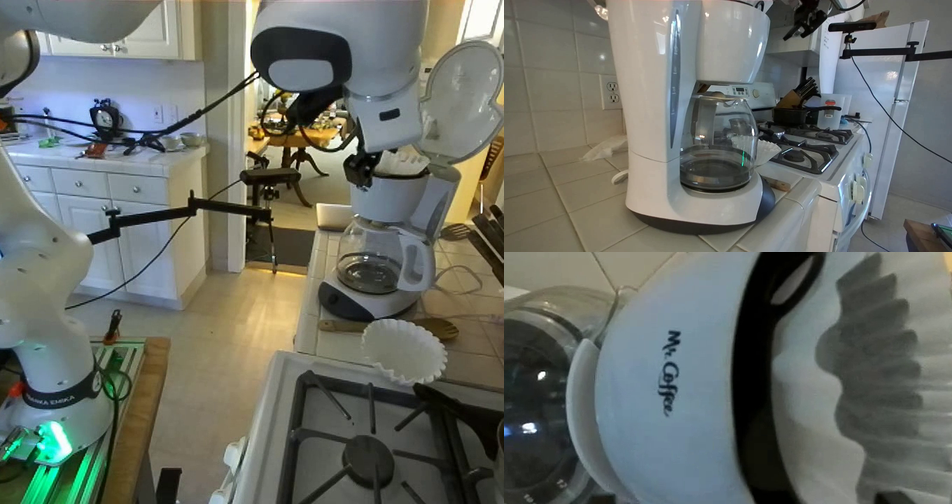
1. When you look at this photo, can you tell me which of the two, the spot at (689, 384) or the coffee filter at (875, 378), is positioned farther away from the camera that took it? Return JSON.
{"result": "coffee filter at (875, 378)"}
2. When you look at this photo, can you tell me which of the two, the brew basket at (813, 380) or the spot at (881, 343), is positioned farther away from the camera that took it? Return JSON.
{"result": "spot at (881, 343)"}
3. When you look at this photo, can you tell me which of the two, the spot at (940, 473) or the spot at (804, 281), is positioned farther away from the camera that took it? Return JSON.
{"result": "spot at (940, 473)"}
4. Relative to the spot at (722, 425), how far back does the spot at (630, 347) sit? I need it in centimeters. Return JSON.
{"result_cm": 4.7}
